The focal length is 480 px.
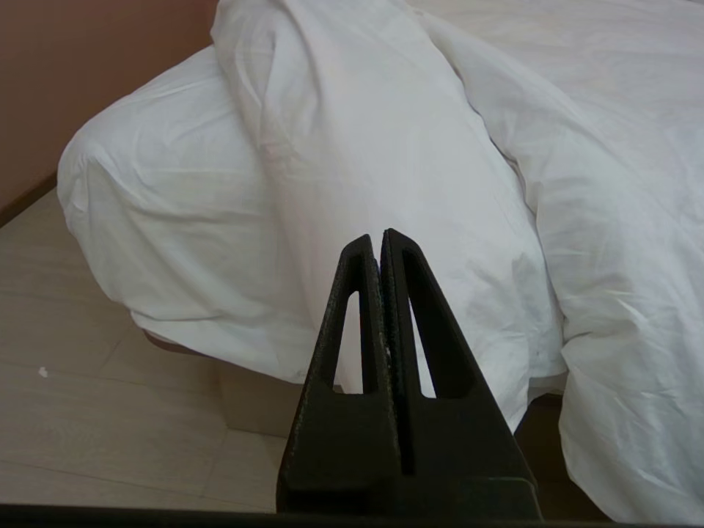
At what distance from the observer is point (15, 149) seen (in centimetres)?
138.2

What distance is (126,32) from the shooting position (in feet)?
6.09

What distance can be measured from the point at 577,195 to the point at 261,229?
0.979 ft

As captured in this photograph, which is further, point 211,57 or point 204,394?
point 204,394

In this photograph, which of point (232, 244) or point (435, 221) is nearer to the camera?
point (435, 221)

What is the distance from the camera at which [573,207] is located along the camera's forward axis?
1.299ft

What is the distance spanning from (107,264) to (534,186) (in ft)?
1.68

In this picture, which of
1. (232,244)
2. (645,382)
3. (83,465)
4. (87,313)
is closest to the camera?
(645,382)

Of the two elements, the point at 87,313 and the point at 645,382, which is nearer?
the point at 645,382

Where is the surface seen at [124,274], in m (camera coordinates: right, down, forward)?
(-0.292, 0.014, 0.603)

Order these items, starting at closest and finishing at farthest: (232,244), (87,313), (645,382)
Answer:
1. (645,382)
2. (232,244)
3. (87,313)

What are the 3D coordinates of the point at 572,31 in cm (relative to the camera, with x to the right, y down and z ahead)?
(43.4, -45.6, 94.4)

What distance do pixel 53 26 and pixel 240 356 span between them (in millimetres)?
1480

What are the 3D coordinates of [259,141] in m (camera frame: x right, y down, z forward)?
(-0.094, -0.125, 0.486)

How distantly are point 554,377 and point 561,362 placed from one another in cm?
1.6

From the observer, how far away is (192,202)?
51.2 centimetres

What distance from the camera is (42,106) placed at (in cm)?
146.6

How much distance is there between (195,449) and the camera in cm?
82.2

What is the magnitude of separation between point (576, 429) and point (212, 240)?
0.41 meters

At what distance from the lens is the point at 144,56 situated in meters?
2.00

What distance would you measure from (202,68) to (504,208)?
425 millimetres

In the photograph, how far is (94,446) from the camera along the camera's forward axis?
814mm

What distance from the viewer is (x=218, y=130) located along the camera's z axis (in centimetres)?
51.0
